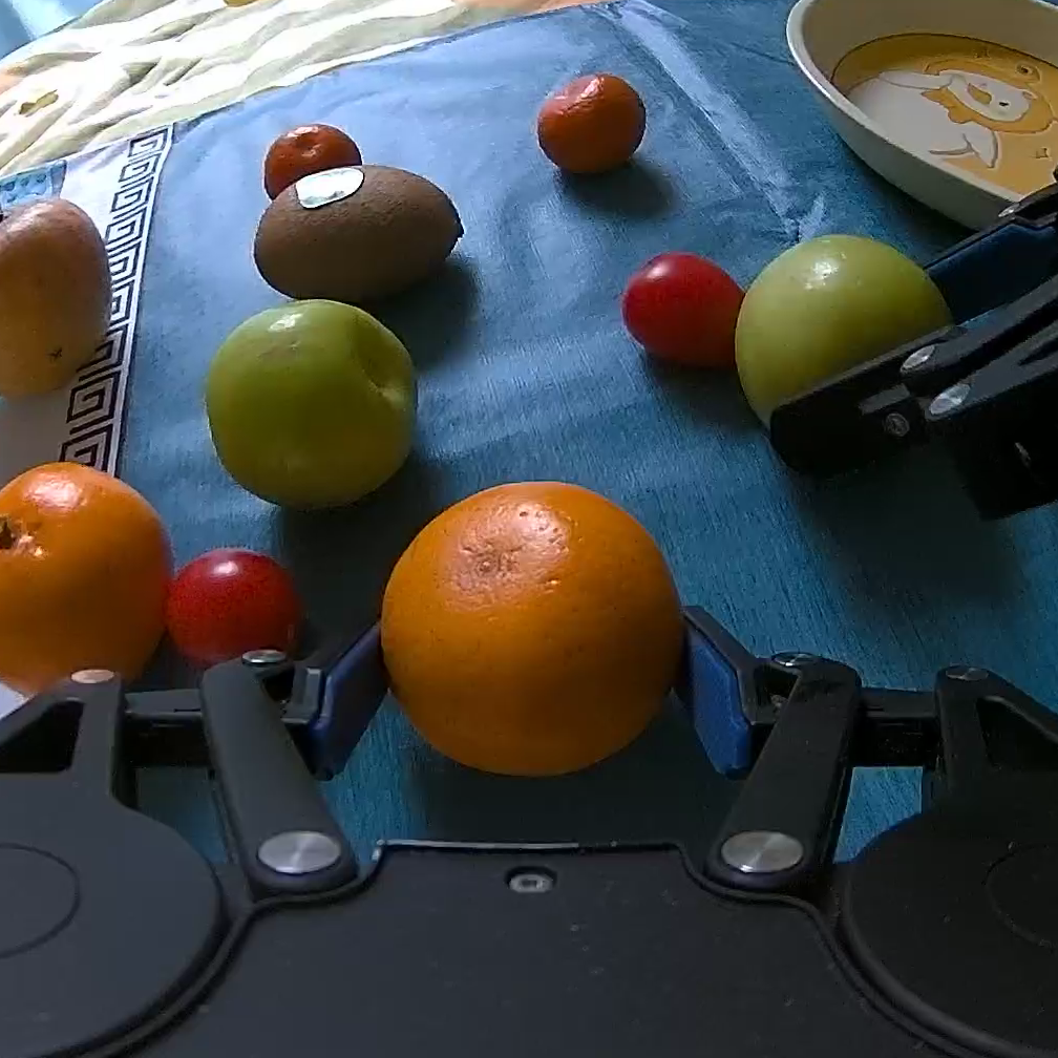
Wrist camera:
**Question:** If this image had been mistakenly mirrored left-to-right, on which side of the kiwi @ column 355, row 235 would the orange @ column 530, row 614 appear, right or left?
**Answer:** Left

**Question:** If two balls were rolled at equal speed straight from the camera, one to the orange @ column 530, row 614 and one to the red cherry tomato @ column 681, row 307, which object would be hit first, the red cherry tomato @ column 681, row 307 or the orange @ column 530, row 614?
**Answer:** The orange

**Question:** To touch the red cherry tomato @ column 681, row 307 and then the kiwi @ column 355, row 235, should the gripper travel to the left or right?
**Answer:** Left

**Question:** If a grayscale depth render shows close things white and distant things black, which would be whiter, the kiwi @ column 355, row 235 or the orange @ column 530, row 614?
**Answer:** The orange

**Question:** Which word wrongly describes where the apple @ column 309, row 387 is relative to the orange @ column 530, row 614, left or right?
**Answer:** Right

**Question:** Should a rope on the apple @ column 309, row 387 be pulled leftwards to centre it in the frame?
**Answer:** No

